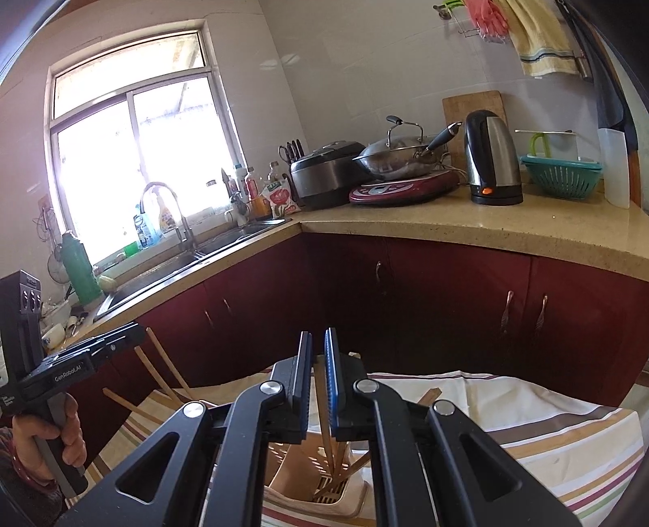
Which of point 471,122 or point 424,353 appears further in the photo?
point 424,353

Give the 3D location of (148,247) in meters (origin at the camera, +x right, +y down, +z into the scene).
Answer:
(-0.847, -0.152, 1.038)

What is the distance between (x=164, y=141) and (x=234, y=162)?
1.537 ft

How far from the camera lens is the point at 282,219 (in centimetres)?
98.6

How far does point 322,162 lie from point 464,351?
77.8 cm

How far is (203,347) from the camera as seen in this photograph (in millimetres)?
716

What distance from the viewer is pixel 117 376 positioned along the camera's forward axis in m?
0.55

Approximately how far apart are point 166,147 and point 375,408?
5.085ft

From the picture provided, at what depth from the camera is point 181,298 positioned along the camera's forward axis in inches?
25.95

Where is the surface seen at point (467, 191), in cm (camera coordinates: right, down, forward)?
(48.1, -27.6, 65.4)

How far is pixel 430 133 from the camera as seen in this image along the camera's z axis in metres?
0.84

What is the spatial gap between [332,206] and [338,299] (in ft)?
1.17

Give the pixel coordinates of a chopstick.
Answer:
(325, 410)

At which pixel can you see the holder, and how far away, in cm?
(292, 474), 19.0 cm

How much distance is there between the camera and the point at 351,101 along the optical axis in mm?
1060

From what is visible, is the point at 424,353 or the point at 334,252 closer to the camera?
the point at 424,353

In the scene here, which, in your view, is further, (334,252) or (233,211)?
(233,211)

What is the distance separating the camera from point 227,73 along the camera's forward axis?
3.489 ft

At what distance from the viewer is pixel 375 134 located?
42.10 inches
